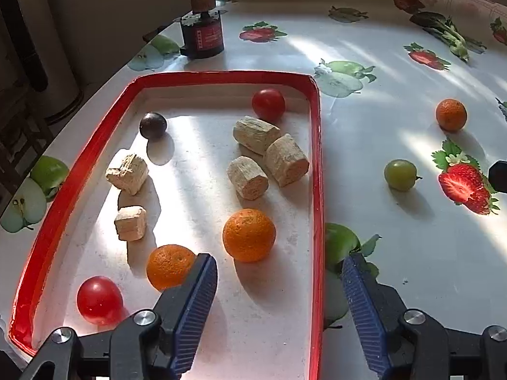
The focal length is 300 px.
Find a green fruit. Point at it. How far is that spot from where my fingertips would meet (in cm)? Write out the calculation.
Where the fingertips would meet: pixel (278, 260), depth ≈ 13.1 cm
Green fruit: pixel (399, 174), depth ≈ 22.5 cm
Forward = object depth − fingertip depth = 22.5 − 13.1 = 9.4 cm
Right of the fingertips ≈ 9.7 cm
Down from the fingertips ≈ -4.2 cm
Total distance = √(forward² + right² + down²) = √(9.4² + 9.7² + (-4.2)²) = 14.1 cm
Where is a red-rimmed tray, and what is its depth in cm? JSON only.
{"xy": [254, 370], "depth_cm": 15.1}
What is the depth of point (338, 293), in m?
0.185
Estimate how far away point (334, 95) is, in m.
0.323
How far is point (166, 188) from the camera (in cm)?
23.6
